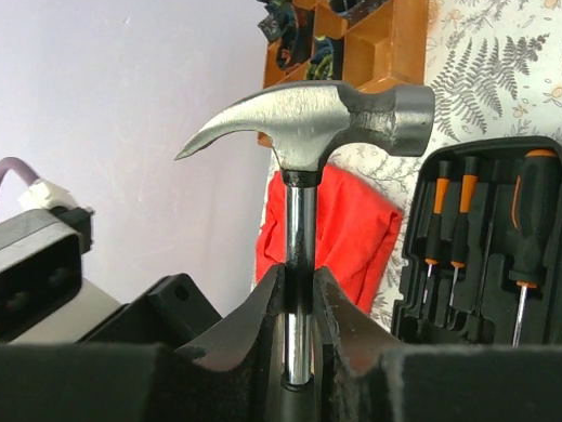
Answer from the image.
The nearer to the camera, of the larger screwdriver near [525, 231] and the surface at [390, 109], is the surface at [390, 109].
The estimated distance from the larger screwdriver near [525, 231] to the surface at [85, 316] is 28.6 cm.
The surface at [300, 255] and the surface at [471, 341] are 25.2 cm apart.
Of the two, the surface at [446, 97] and the surface at [471, 341], the one nearest the camera is the surface at [471, 341].
